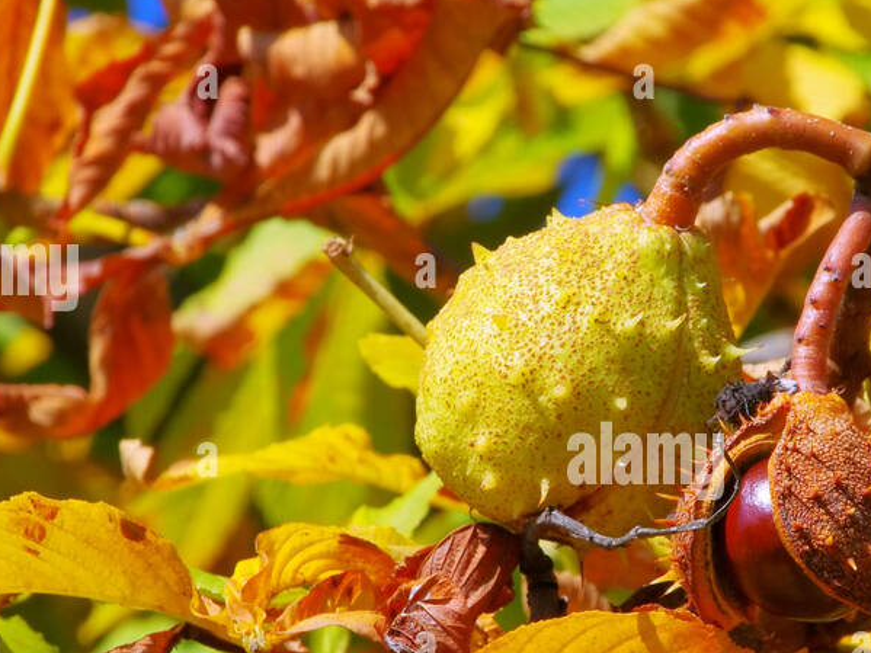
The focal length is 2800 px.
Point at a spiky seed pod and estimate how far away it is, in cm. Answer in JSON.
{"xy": [578, 373], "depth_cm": 43.6}
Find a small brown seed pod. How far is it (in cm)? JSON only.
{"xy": [797, 521], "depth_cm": 40.8}
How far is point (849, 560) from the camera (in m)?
0.412
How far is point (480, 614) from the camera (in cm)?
45.5
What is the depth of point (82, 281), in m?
0.591
